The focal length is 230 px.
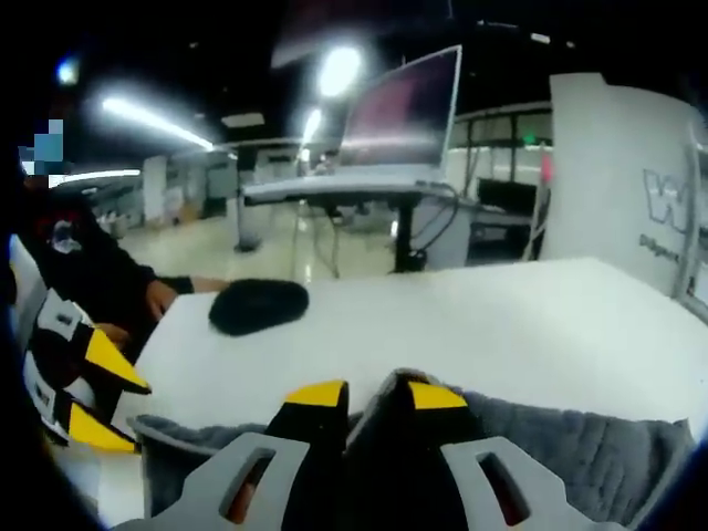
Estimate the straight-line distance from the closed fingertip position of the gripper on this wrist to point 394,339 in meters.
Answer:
0.062

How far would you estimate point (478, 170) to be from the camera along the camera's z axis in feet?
10.911

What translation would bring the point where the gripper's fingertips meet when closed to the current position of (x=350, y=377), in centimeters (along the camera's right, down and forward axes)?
(-2.4, 1.3, 1.9)

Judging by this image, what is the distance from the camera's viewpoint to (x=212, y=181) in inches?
126.15

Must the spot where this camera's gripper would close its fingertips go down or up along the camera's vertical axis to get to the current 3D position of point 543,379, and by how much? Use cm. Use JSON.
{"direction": "down", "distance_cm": 2.6}

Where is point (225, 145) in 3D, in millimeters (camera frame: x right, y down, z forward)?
(-2683, -2423, 3255)

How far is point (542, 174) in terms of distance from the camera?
173.9cm

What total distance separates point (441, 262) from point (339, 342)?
2.060 m

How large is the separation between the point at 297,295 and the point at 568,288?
430mm

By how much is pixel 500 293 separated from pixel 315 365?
0.816ft

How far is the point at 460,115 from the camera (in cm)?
324.1

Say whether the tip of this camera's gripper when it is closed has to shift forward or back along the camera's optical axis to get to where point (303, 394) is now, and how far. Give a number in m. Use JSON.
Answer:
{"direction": "back", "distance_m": 0.044}

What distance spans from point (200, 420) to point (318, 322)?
5.26 inches

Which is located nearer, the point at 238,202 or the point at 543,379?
the point at 543,379

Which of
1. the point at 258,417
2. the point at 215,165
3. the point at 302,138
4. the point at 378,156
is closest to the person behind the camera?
the point at 258,417

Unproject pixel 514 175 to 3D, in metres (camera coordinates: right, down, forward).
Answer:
(2.138, -1.474, 2.734)

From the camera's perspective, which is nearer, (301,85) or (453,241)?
(453,241)

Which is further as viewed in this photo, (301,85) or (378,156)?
(301,85)

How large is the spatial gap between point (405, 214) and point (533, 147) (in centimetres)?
330.6

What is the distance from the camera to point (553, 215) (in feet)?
5.919

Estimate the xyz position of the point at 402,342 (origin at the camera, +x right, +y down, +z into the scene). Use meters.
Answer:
(0.027, 0.054, 0.184)

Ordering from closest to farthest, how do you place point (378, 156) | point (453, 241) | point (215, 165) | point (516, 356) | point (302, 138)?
1. point (516, 356)
2. point (378, 156)
3. point (453, 241)
4. point (215, 165)
5. point (302, 138)

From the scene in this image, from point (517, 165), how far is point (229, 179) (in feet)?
15.188

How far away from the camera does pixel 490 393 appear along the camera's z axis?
0.421 ft

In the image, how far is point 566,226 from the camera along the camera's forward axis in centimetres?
169.6

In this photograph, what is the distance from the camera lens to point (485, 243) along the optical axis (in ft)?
6.255

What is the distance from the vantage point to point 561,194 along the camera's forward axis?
166.6 centimetres
